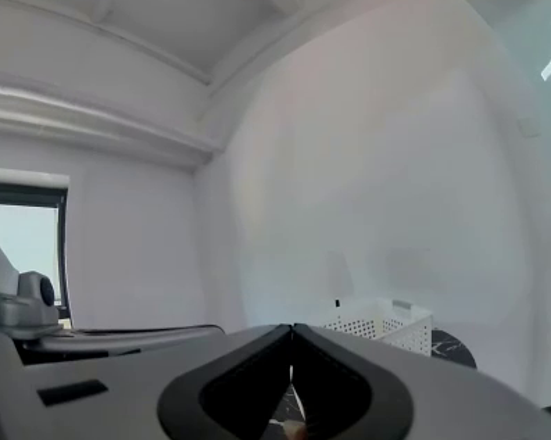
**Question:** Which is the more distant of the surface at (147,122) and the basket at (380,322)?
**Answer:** the surface at (147,122)

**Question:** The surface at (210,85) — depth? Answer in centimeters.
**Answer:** 211.5 cm

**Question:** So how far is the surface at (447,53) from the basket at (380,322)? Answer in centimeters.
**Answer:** 130.8 cm

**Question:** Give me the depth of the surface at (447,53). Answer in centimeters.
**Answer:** 69.2 cm

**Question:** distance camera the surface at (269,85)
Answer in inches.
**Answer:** 55.6 in

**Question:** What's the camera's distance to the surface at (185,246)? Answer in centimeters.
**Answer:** 177.0 cm

